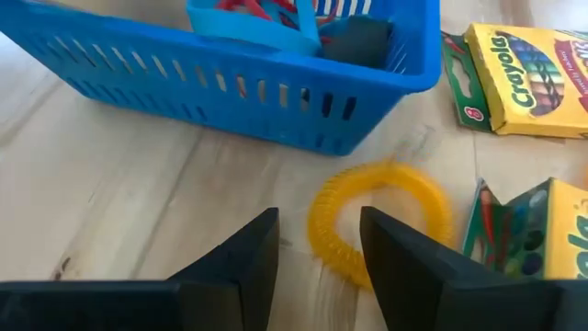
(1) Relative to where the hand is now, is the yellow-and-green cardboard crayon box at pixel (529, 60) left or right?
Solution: Right
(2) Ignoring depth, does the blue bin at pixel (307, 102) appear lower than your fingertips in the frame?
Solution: No
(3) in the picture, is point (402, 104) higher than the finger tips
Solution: Yes
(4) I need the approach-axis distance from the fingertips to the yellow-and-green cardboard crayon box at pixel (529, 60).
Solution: 6.6 centimeters
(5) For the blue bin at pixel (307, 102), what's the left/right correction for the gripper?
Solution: 0.7 centimeters left
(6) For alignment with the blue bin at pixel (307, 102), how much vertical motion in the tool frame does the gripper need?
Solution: 4.3 centimeters up
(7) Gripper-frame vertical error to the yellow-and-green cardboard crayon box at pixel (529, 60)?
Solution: 5.6 centimeters up
